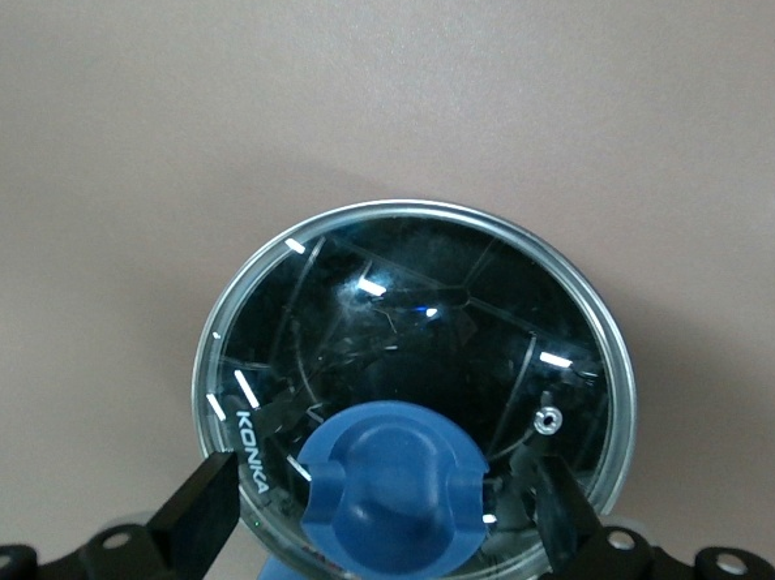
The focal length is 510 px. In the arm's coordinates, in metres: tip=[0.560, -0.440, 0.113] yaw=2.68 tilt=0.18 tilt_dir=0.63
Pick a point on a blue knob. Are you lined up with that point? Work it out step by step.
Blue knob: pixel (392, 482)
Where the gripper would land: (390, 463)
Offset right in the image ~ 0.000 m
Offset up in the image ~ -0.007 m
Image right, in the arm's axes = (cos(yaw), sin(yaw)) = (cos(2.68), sin(2.68)) = (-0.895, 0.445)
Image up, in the arm's axes = (-sin(yaw), cos(yaw)) = (-0.445, -0.895)
Move = offset right * image right + offset up * image up = 0.000 * (-0.895, 0.445) + (-0.007) * (-0.445, -0.895) = (0.003, 0.006) m
New position = tip + move = (0.560, -0.440) + (0.003, 0.006) = (0.563, -0.434) m
Distance to move = sqrt(0.003**2 + 0.006**2) = 0.007 m
Lined up (within 0.02 m)? 0.007 < 0.02, so yes
